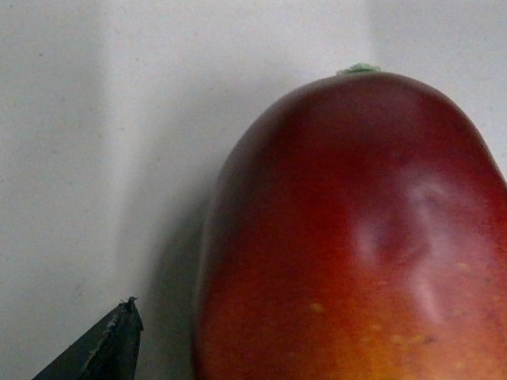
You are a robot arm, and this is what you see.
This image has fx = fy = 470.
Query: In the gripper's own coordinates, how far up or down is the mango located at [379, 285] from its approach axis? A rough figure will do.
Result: Up: 3 cm.
